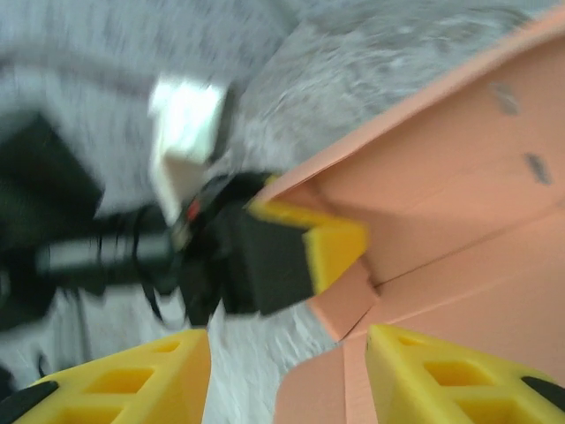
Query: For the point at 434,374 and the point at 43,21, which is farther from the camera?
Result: point at 43,21
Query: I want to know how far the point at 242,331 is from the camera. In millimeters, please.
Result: 323
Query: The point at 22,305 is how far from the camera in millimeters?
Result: 207
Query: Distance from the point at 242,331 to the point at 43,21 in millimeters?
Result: 588
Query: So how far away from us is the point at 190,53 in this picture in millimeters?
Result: 681
